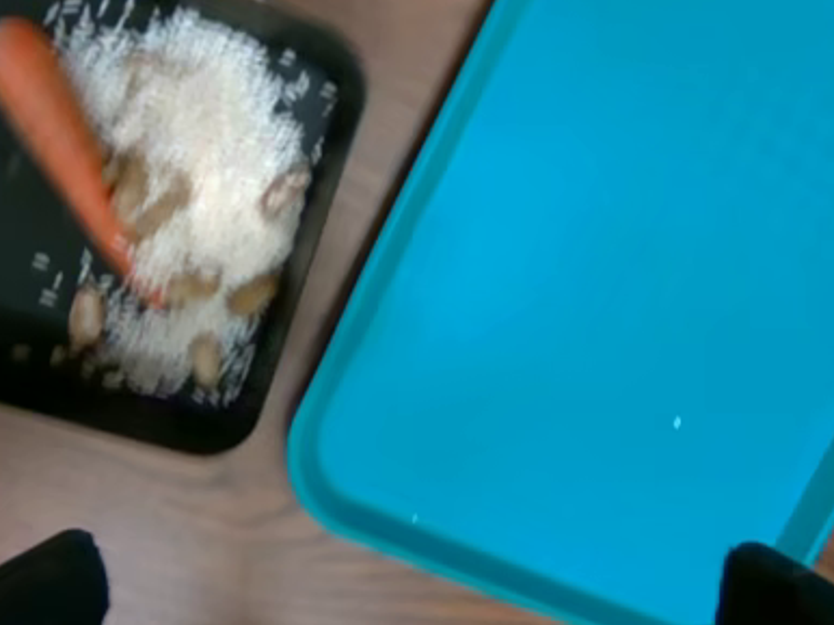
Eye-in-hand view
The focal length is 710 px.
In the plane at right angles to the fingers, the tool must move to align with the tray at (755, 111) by 17 cm right and 1 cm up.
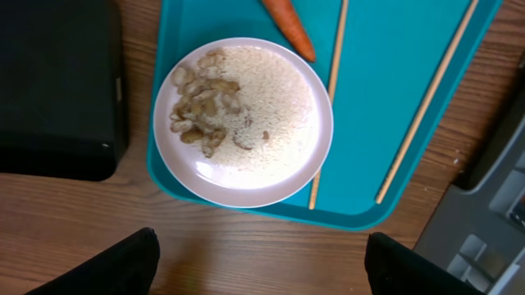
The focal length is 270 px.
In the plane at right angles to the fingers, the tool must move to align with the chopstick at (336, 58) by 7 cm right and 4 cm up.
